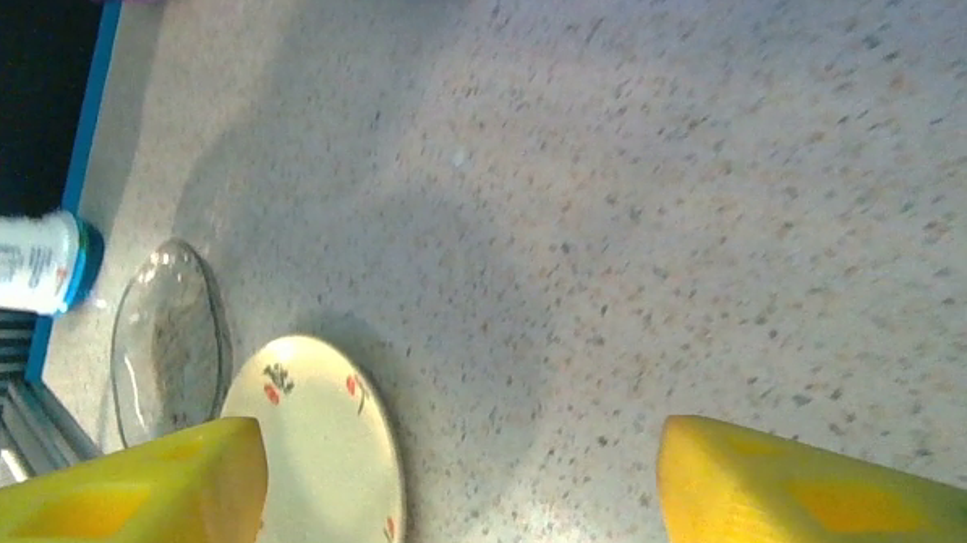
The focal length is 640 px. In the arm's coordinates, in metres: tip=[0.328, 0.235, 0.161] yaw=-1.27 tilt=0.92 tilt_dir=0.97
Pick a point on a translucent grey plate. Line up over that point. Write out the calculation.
Translucent grey plate: pixel (164, 346)
Going straight down, the gripper lands at: (748, 395)
Gap right in the image ≈ -0.388 m
Gap up in the image ≈ 0.021 m
Image right, in the arm's axes = (cos(yaw), sin(yaw)) = (cos(-1.27), sin(-1.27)) = (0.296, -0.955)
Image up, in the arm's axes = (-sin(yaw), cos(yaw)) = (0.955, 0.296)
Move = gap right × image right + gap up × image up = -0.388 × (0.296, -0.955) + 0.021 × (0.955, 0.296) = (-0.095, 0.377) m
Goal = tip + move = (0.328, 0.235) + (-0.095, 0.377) = (0.233, 0.612) m
Distance to move = √((-0.095)² + 0.377²) = 0.389 m
Lined up before the move (within 0.02 m)? 0.389 ≥ 0.02, so no
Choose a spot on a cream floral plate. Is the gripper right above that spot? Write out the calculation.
Cream floral plate: pixel (321, 469)
Going straight down, the gripper lands at: (748, 395)
Gap right in the image ≈ -0.212 m
Gap up in the image ≈ -0.043 m
Image right, in the arm's axes = (cos(yaw), sin(yaw)) = (cos(-1.27), sin(-1.27)) = (0.296, -0.955)
Image up, in the arm's axes = (-sin(yaw), cos(yaw)) = (0.955, 0.296)
Move = gap right × image right + gap up × image up = -0.212 × (0.296, -0.955) + (-0.043) × (0.955, 0.296) = (-0.104, 0.190) m
Goal = tip + move = (0.328, 0.235) + (-0.104, 0.190) = (0.224, 0.425) m
Distance to move = √((-0.104)² + 0.190²) = 0.217 m
Lined up (within 0.02 m)? 0.217 ≥ 0.02, so no
